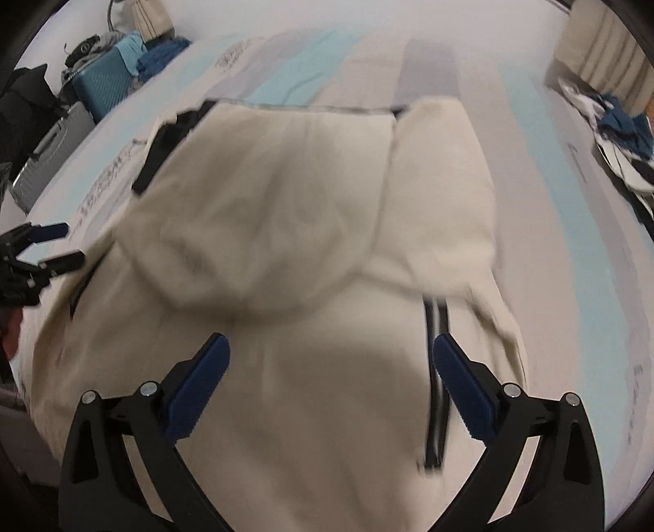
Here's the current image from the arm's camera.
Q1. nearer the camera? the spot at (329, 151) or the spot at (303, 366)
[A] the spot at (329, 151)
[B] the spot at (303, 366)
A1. [B] the spot at (303, 366)

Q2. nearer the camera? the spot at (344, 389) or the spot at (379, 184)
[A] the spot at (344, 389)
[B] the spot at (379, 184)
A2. [A] the spot at (344, 389)

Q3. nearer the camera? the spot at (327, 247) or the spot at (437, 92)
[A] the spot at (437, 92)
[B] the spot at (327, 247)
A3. [B] the spot at (327, 247)

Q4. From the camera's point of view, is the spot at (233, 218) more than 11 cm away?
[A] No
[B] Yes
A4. [B] Yes

